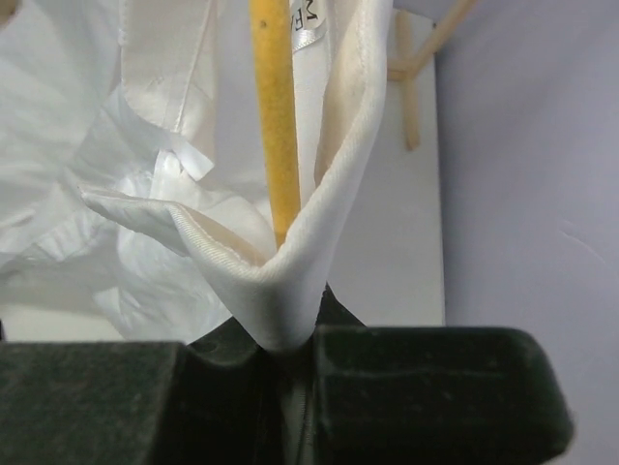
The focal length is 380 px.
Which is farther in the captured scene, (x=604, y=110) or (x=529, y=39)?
(x=529, y=39)

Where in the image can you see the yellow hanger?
[276,116]

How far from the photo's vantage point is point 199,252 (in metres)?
0.080

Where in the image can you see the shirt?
[301, 281]

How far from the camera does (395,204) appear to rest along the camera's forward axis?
1.990 feet

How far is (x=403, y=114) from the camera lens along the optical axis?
0.653 m

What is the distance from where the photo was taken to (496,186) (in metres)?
0.553

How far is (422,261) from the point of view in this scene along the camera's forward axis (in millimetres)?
595

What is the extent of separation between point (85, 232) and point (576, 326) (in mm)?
500

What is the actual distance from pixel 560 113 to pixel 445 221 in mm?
244

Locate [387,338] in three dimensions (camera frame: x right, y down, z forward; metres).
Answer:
(0.006, 0.010, 0.034)

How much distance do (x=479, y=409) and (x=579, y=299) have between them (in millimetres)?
466

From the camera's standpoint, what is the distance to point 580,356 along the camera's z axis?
0.396m

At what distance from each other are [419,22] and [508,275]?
1.653 ft

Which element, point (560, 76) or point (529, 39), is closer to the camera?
point (560, 76)

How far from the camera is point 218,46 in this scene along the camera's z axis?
16.6 cm

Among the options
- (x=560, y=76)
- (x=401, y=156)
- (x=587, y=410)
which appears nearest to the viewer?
(x=587, y=410)

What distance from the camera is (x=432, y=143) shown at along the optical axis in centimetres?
65.6

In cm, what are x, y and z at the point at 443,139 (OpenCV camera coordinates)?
(23.6, -16.7, 70.6)
